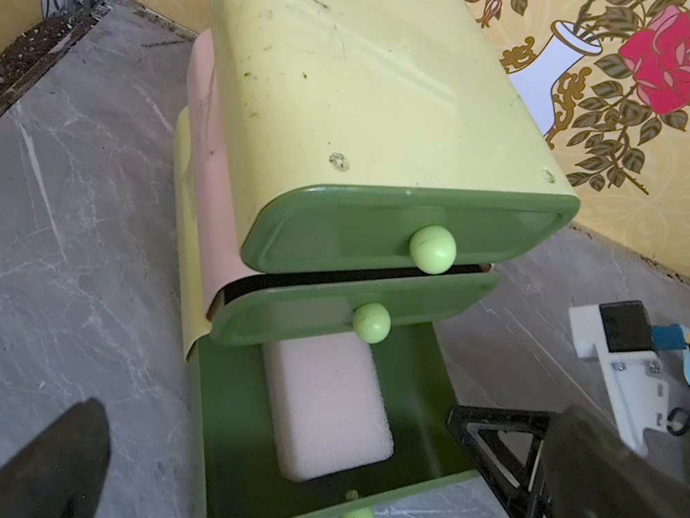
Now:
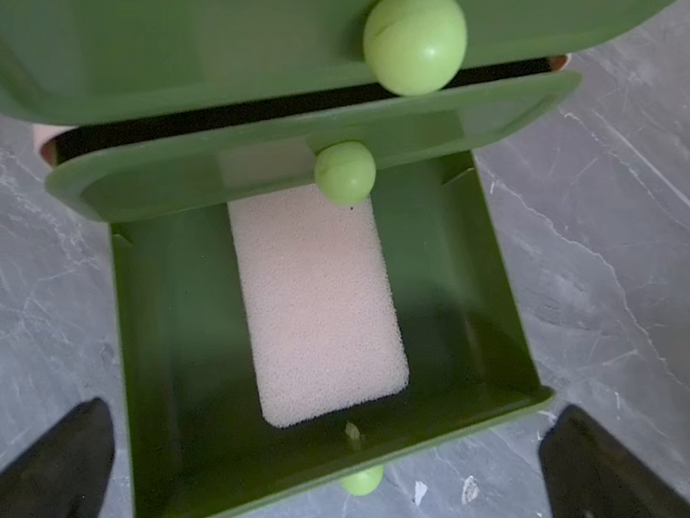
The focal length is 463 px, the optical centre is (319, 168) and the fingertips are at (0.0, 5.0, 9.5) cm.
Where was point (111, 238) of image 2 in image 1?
[180, 369]
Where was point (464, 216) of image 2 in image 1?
[427, 368]
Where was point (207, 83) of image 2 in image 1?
[338, 259]
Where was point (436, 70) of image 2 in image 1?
[443, 263]
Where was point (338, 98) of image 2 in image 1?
[391, 273]
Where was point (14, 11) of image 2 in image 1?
[301, 223]
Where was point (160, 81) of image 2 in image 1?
[321, 256]
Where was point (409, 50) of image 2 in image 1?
[432, 253]
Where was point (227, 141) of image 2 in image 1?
[324, 292]
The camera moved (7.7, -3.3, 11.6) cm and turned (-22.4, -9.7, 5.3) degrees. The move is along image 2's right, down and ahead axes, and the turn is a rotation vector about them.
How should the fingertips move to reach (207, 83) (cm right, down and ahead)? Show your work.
Match in image 1: (338, 259)
Lens distortion: small
With the camera's turn undone = (338, 259) rotated by (22.4, 9.7, -5.3) degrees = (419, 69)
Shift in x = 419 - 207 = 212 px
Pixels from centre = 419 - 319 = 100 px
Depth = (focal length * move right - pixels from centre * move ahead) / shift = (463 * 7.7 - 100 * 11.6) / 212 = (3565.1 - 1160) / 212 = 2405.1 / 212 = 11.3 cm
Right of the camera: about -2.8 cm
Down from the camera: about -1.9 cm
From the fingertips = (right, down, depth) - fingertips = (-2.8, -1.9, 11.3) - (0.0, 5.0, 9.5) = (-2.8, -6.9, 1.8) cm
Between the fingers? no
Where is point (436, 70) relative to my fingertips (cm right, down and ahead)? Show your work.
Match in image 1: (443, 263)
Lens distortion: small
With the camera's turn undone = (443, 263) rotated by (22.4, 9.7, -5.3) degrees = (533, 63)
Shift in x = 533 - 436 = 97 px
Pixels from centre = 533 - 319 = 214 px
Depth = (focal length * move right - pixels from centre * move ahead) / shift = (463 * 7.7 - 214 * 11.6) / 97 = (3565.1 - 2482.4) / 97 = 1082.7 / 97 = 11.2 cm
Right of the camera: about 2.8 cm
Down from the camera: about -2.2 cm
From the fingertips = (right, down, depth) - fingertips = (2.8, -2.2, 11.2) - (0.0, 5.0, 9.5) = (2.8, -7.2, 1.7) cm
Between the fingers? no
